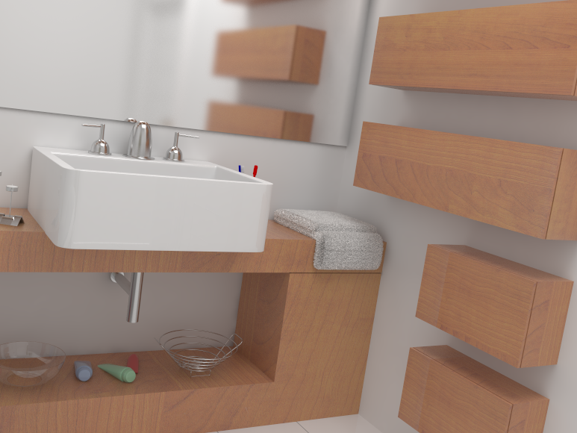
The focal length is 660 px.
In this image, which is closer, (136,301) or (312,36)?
(136,301)

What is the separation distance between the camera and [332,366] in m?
2.58

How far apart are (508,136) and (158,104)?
1.20 m

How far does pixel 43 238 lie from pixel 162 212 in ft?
1.21

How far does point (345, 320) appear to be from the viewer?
8.42ft

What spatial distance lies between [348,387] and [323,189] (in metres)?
0.81

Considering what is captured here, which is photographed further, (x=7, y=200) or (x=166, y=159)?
(x=166, y=159)

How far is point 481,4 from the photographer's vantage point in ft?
7.27

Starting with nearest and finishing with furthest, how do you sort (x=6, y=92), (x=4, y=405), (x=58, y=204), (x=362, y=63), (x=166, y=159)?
(x=58, y=204) → (x=4, y=405) → (x=6, y=92) → (x=166, y=159) → (x=362, y=63)

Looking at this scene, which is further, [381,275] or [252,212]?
[381,275]

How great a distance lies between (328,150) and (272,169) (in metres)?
0.27

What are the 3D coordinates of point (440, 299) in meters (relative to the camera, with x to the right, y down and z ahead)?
(0.47, 0.26, 2.10)

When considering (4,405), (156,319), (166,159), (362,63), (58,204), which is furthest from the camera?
(362,63)

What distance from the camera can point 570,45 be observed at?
5.70 feet

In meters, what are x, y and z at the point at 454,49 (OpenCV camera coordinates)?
(0.52, -0.52, 2.09)

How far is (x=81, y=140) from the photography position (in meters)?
2.27

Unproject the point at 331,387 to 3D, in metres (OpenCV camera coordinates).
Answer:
(0.16, 0.66, 2.60)

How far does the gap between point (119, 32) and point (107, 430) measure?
1338 mm

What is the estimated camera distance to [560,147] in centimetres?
195

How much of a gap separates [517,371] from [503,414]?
206 millimetres

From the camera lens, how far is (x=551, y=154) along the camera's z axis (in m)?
1.78

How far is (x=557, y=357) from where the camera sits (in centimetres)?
193

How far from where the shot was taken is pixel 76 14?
217 cm
